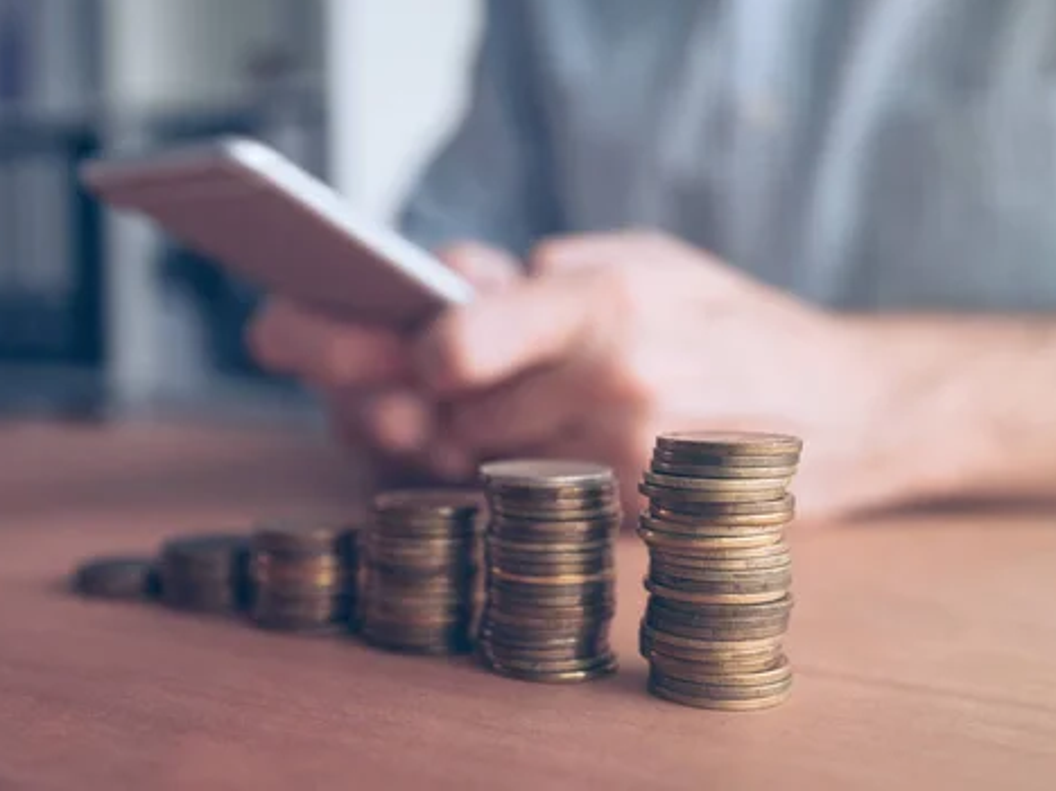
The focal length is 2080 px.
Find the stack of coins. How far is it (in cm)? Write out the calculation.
Location: (720, 568)
Opposite edges: (715, 708), (722, 432)
Size in pixels = sqrt((722 - 715)^2 + (708 - 432)^2) = 276 px
True size: about 4.8 cm
Distance = focal length * true size / size in pixels = 2080 * 4.8 / 276 = 36.2 cm
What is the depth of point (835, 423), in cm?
52.2
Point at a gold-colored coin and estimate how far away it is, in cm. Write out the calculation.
Location: (722, 484)
Opposite edges: (643, 480), (788, 487)
Size in pixels = sqrt((788 - 643)^2 + (487 - 480)^2) = 145 px
True size: about 2.5 cm
Distance = focal length * true size / size in pixels = 2080 * 2.5 / 145 = 35.9 cm
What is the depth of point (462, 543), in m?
0.40
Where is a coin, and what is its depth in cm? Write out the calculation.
Location: (713, 507)
Opposite edges: (641, 491), (792, 509)
Size in pixels = sqrt((792 - 641)^2 + (509 - 491)^2) = 152 px
True size: about 2.7 cm
Distance = focal length * true size / size in pixels = 2080 * 2.7 / 152 = 36.9 cm
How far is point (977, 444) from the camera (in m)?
0.53
